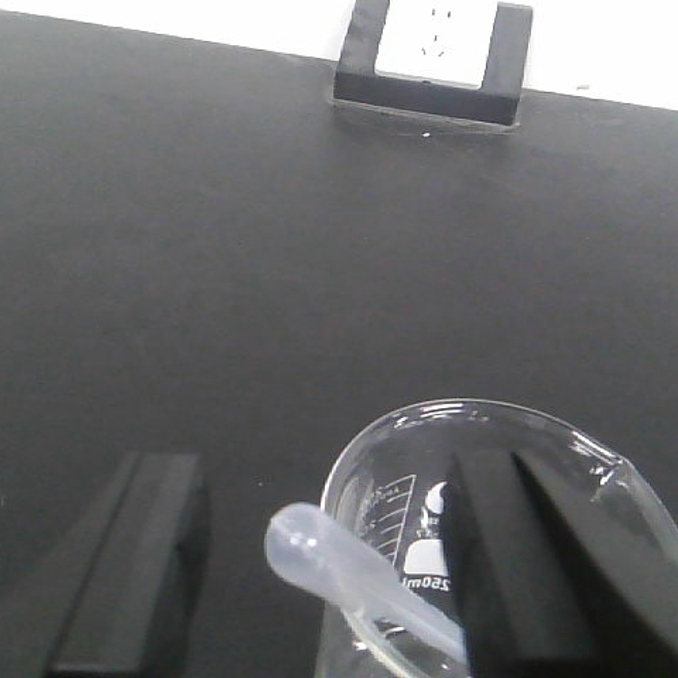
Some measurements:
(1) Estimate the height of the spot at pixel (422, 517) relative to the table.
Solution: 5.8 cm.
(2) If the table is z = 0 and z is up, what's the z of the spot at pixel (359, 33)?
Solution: 4.4 cm.
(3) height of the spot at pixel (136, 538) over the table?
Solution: 13.2 cm.
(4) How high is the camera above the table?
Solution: 21.4 cm.
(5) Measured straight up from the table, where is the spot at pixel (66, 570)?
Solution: 13.5 cm.
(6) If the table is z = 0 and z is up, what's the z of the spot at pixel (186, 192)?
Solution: 0.0 cm.
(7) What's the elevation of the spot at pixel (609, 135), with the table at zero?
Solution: 0.0 cm.
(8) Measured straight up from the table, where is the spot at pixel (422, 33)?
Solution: 5.0 cm.
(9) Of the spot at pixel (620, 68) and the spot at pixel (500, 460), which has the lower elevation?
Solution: The spot at pixel (620, 68).
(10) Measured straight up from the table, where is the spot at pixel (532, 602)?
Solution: 13.8 cm.
